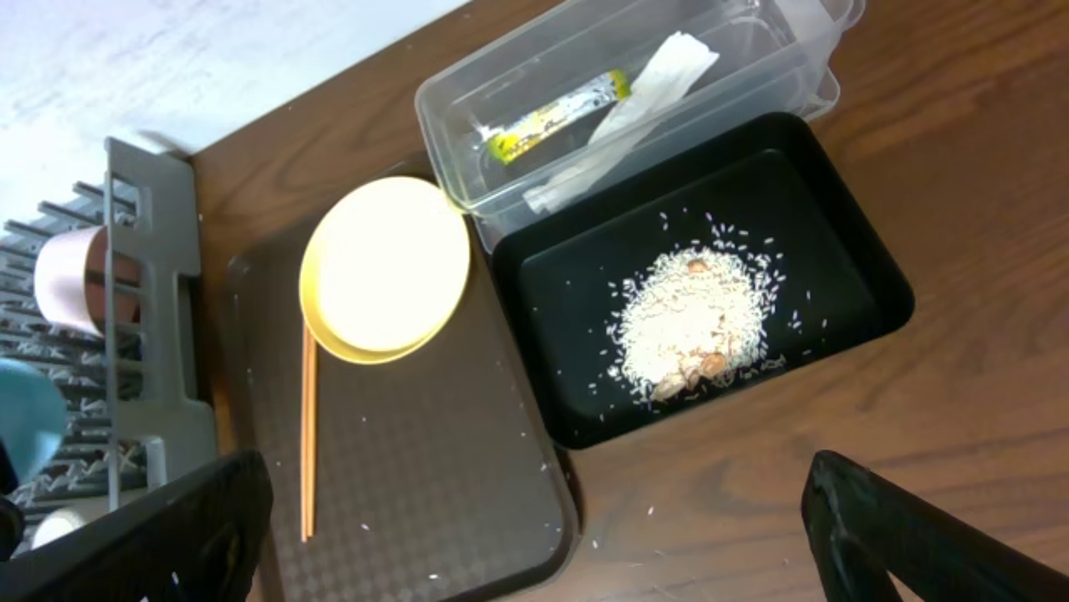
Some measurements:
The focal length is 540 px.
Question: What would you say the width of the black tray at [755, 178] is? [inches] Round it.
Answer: 7 inches

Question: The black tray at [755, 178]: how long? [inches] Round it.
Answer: 11 inches

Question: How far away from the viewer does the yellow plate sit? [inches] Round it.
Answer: 21 inches

